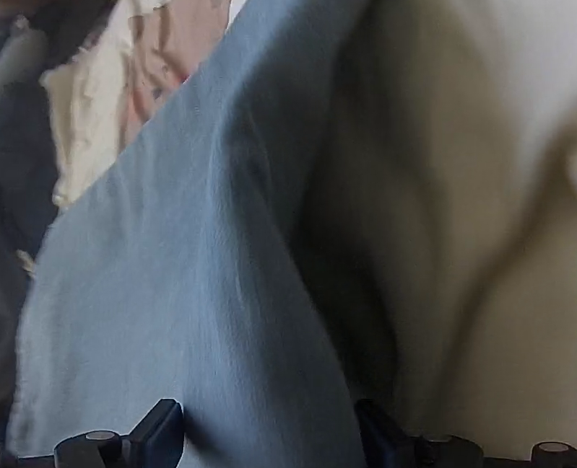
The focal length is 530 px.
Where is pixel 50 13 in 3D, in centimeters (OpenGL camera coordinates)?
(-36.5, 35.2, -73.1)

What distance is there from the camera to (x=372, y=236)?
16.6cm

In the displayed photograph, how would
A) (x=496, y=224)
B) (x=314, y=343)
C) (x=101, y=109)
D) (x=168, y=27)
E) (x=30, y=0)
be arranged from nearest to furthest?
(x=314, y=343) → (x=496, y=224) → (x=168, y=27) → (x=101, y=109) → (x=30, y=0)

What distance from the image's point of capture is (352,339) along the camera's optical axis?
0.534 ft

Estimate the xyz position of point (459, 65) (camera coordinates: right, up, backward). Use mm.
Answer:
(48, 49, -143)

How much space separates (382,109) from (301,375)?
3.97 inches

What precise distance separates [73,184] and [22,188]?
12.8 cm

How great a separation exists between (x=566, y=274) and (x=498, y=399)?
3.6 centimetres

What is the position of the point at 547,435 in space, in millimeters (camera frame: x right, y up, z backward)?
(60, -45, -107)

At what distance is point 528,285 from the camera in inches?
4.67

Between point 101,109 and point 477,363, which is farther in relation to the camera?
point 101,109

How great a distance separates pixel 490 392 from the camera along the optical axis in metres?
0.124

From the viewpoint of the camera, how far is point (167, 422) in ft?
0.365

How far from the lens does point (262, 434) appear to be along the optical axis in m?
0.099

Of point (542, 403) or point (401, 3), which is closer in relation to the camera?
point (542, 403)

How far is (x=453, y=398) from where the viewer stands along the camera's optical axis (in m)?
0.134

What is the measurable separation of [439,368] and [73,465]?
0.323ft

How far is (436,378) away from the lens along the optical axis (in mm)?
139

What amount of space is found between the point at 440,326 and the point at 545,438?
0.142ft

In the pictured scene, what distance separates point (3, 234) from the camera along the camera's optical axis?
0.802 meters

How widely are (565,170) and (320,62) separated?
0.069 metres

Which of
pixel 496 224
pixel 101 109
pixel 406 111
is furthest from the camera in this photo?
pixel 101 109

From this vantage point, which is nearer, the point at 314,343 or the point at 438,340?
the point at 314,343
